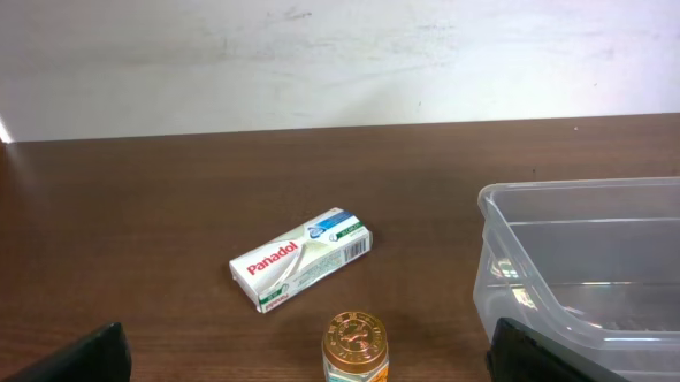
Q1. fingertips to the jar, forward component along the approach axis only?
A1. 0.095 metres or so.

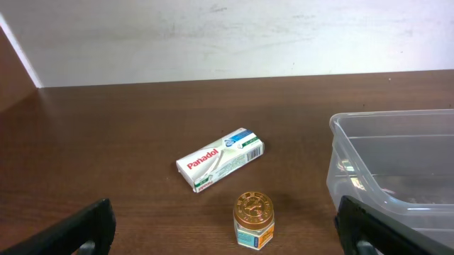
Q2. fingertips to the jar, forward component along the approach axis only?
A2. 0.097 metres or so.

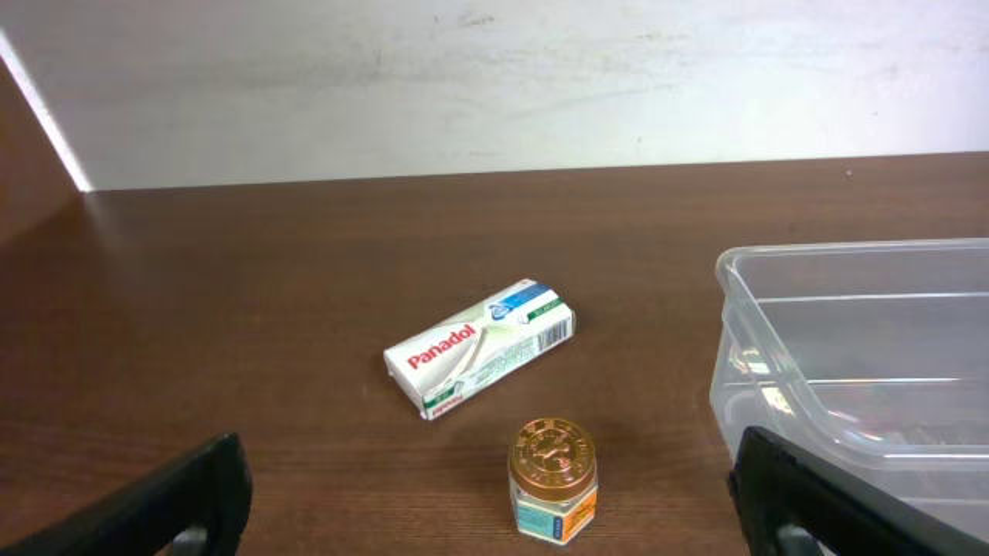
Q3. fingertips to the jar, forward component along the approach axis only?
A3. 0.095 metres or so.

